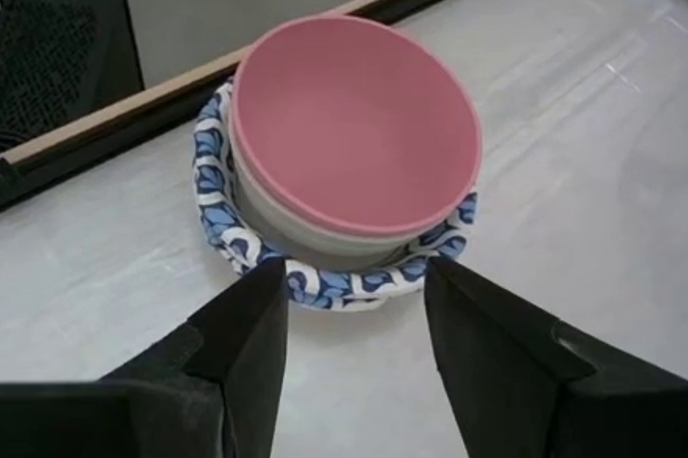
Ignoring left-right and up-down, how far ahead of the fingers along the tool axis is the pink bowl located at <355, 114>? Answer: About 0.226 m, forward only.
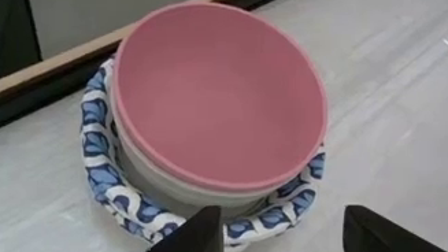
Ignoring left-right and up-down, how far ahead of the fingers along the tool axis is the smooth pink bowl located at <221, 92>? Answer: About 0.233 m, forward only.
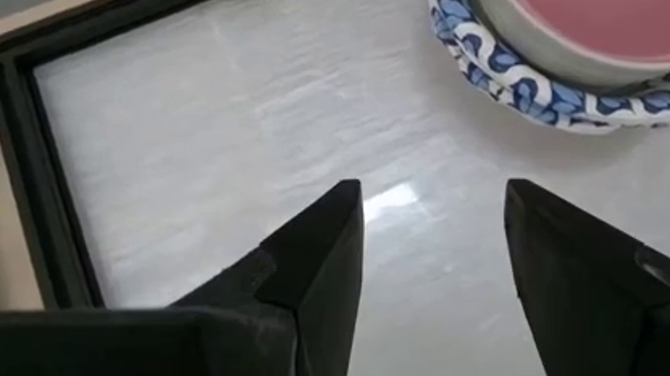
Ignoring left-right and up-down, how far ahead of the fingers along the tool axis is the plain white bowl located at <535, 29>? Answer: About 0.154 m, forward only.
